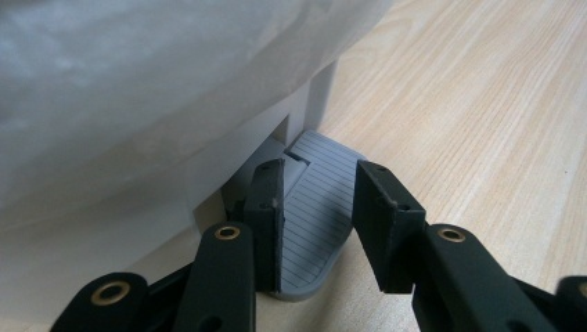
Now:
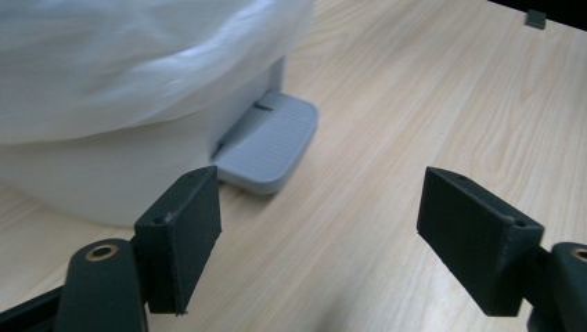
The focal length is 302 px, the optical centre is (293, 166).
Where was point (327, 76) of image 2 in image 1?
[387, 77]
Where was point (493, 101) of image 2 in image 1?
out of view
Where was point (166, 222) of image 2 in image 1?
on the gripper
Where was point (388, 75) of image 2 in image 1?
[472, 78]
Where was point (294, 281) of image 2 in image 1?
out of view
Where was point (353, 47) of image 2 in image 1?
[420, 38]
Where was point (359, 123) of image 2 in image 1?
[437, 150]
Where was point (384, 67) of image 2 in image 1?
[464, 66]
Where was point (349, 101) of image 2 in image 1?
[420, 115]
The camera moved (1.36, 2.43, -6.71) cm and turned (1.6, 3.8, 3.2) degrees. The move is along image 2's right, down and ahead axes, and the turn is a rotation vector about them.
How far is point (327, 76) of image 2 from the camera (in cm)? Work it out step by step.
In image 1: (387, 77)
Lens distortion: small
With the camera's turn undone = (387, 77) rotated by (-1.6, -3.8, -3.2) degrees = (360, 83)
Parallax in x = 360 - 327 = 33 px
Pixels from centre = 360 - 293 = 67 px
Depth = (focal length · move right - pixels from centre · move ahead) / parallax = (302 · 1.36 - 67 · (-6.71)) / 33 = (410.72 - (-449.57)) / 33 = 860.29 / 33 = 26.1 cm
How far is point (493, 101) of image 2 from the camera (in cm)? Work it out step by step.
In image 1: out of view, so can't triangulate
Depth ≈ 25.3 cm
